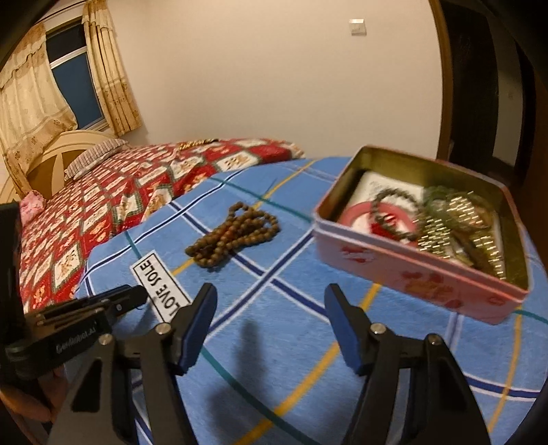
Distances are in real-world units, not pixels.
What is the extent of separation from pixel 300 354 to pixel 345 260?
77mm

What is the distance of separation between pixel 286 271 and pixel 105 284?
19.4cm

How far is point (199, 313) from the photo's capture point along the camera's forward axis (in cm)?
8.5

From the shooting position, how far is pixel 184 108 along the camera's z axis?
66.34 inches

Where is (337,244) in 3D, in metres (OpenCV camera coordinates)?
(0.052, 0.008, 0.148)

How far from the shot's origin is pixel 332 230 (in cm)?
14.4

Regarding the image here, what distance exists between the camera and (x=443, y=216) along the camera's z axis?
0.151 meters

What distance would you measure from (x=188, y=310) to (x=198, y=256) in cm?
10.5

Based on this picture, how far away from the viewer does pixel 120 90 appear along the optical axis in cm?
125.3

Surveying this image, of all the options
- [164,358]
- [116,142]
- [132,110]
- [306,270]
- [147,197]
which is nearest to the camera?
[164,358]

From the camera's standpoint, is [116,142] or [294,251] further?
[116,142]

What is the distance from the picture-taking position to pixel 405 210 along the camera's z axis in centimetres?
18.1

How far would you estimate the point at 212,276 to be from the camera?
18.3cm

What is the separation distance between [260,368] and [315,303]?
0.201 ft

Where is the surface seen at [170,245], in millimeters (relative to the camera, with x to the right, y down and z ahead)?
(-109, 13, 218)

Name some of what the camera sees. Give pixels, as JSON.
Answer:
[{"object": "cream headboard", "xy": [50, 154]}, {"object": "dark window", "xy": [75, 85]}, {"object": "striped pillow", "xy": [92, 161]}, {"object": "light switch", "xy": [357, 26]}]

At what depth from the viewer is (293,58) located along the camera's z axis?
2.994 ft
